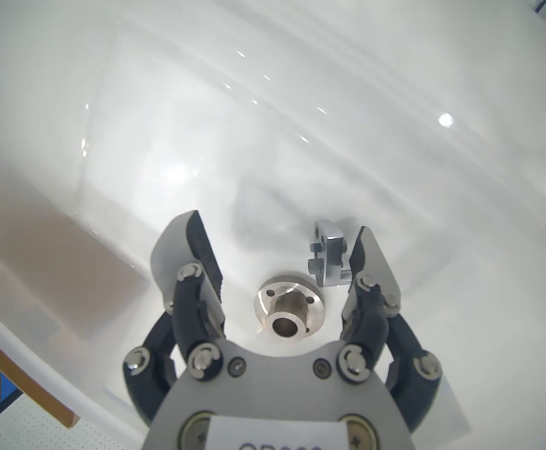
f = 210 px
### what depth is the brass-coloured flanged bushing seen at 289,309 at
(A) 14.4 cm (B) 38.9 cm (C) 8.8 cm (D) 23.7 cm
(A) 14.4 cm

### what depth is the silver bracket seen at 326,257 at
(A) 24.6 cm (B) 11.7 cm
(B) 11.7 cm

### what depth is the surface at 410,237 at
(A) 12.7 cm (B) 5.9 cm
(A) 12.7 cm

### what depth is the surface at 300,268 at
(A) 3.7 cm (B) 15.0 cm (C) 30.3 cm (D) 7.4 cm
(B) 15.0 cm

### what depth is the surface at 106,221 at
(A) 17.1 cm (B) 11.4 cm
(A) 17.1 cm

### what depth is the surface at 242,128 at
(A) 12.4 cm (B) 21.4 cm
(A) 12.4 cm

